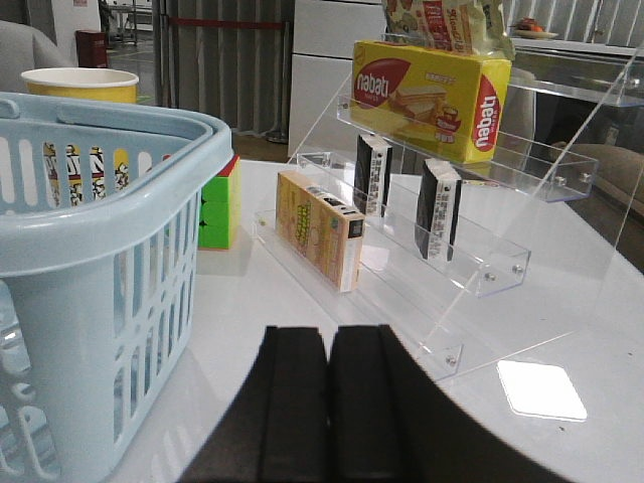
The yellow nabati box at pixel (437, 101) doesn't move. Which way, right or left, does the basket at pixel (97, 274) need to travel in the image to reach it?
(A) left
(B) right
B
So the gripper opens to 20cm. Is the yellow nabati box at pixel (437, 101) narrow enough for it?
(A) Yes
(B) No
A
Tell me whether the yellow nabati box at pixel (437, 101) is left or right of the tan box at pixel (323, 226) in the image.
(A) right
(B) left
A
To get to the tan box at pixel (323, 226) in this view, which way must the snack bag at pixel (468, 27) slide, left or right?
(A) left
(B) right
A
The basket at pixel (97, 274) is where the snack bag at pixel (468, 27) needs to go. Does it have to move closer to the camera or farther from the camera?
(A) closer
(B) farther
A
Which direction in the image, down or up, should the tan box at pixel (323, 226) be moved toward the snack bag at pixel (468, 27)?
(A) down
(B) up
B
i need to know: does the basket at pixel (97, 274) go farther from the camera or closer to the camera when it's moved to the tan box at pixel (323, 226)?
(A) farther
(B) closer
A
